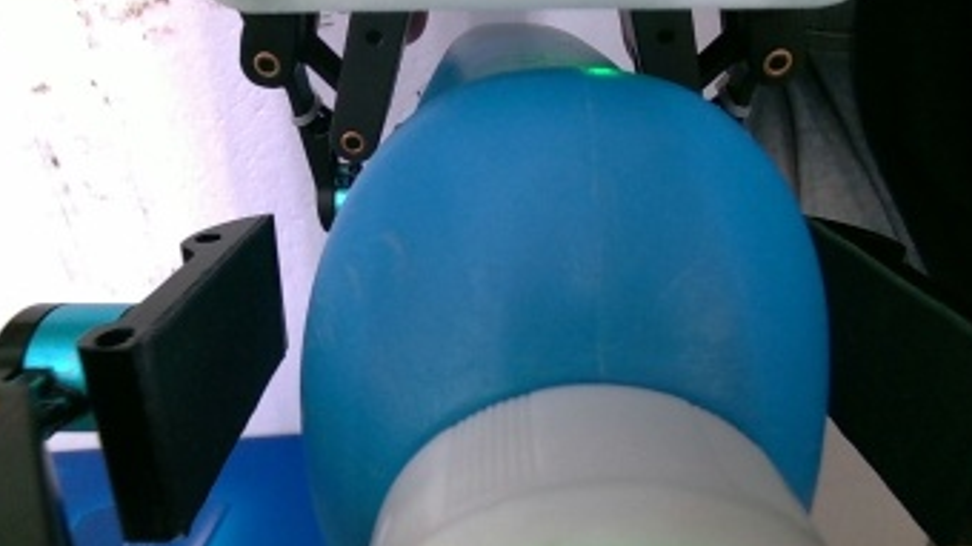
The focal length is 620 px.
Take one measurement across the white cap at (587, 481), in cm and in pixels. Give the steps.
Actual size: about 3.3 cm
Edges: (395, 481), (781, 481)
Size in pixels = 781 - 395 = 386 px
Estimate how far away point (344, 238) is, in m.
0.07
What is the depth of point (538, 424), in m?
0.05
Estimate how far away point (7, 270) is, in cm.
29.3
